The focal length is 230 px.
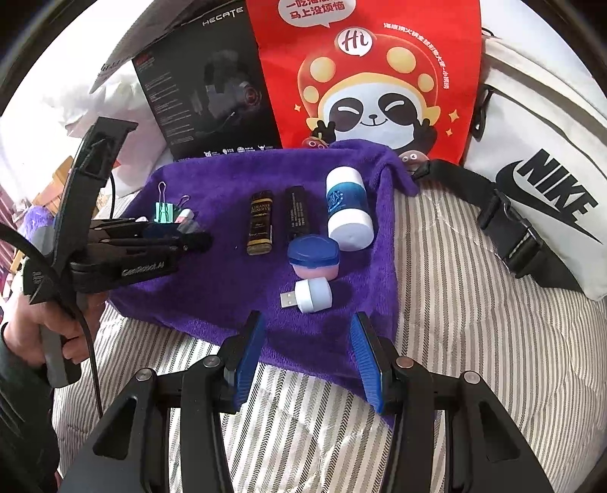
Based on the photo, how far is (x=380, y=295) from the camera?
0.13m

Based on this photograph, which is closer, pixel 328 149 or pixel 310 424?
pixel 310 424

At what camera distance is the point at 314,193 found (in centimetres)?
23.8

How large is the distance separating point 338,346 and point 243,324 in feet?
0.24

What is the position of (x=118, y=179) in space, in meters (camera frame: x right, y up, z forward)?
(-0.345, 0.143, 0.301)

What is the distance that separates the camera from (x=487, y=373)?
117 millimetres

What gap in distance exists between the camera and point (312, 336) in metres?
0.16

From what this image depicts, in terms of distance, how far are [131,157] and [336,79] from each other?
0.34 meters

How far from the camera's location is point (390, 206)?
0.17 metres

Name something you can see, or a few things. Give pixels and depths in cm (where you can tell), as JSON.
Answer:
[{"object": "towel", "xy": [213, 288], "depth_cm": 19.1}, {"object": "USB plug", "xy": [309, 294], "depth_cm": 15.2}, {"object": "white Nike bag", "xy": [543, 182]}]

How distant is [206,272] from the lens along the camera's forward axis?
0.664 feet

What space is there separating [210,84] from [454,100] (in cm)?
28.7

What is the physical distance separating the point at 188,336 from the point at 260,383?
7.7cm

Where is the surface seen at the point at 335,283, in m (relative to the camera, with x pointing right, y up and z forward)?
(0.021, -0.019, 0.177)

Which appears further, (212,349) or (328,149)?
(328,149)

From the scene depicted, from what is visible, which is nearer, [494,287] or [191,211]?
[494,287]

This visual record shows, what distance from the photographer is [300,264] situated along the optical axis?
0.16 m

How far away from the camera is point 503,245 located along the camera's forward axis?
6.32 inches
